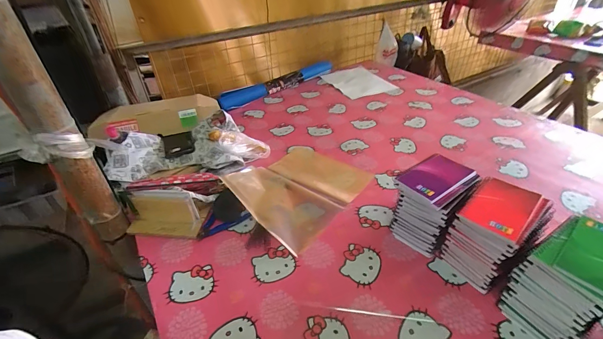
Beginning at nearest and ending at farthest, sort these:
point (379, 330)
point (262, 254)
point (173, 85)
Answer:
1. point (379, 330)
2. point (262, 254)
3. point (173, 85)

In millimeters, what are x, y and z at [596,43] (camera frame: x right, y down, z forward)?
(1580, -674, 1592)

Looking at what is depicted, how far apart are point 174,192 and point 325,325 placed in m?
0.398

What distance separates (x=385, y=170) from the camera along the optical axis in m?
0.789

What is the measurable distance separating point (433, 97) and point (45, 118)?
114.7 centimetres

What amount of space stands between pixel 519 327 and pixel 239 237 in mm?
508

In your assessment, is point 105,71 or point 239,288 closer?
point 239,288

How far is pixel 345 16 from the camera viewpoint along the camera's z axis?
4.554ft

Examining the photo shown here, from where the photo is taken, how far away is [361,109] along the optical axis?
1099mm

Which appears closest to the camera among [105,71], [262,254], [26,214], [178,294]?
[178,294]

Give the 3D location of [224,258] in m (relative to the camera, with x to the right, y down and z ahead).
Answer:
(-0.154, 0.177, 0.591)

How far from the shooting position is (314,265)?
0.570 meters

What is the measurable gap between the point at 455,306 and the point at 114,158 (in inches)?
32.03

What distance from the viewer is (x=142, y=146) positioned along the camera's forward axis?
81.3cm

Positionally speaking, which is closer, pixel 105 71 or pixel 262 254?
pixel 262 254

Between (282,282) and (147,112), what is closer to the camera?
(282,282)

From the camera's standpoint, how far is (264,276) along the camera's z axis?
0.555 metres

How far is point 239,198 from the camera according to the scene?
2.187 feet

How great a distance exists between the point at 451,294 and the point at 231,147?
0.603 m

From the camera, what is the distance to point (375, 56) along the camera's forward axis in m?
1.559

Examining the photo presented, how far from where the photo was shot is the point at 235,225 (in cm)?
65.7

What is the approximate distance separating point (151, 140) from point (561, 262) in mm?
917

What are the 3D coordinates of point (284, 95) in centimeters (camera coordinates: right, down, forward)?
(-7.1, -31.1, 125.8)
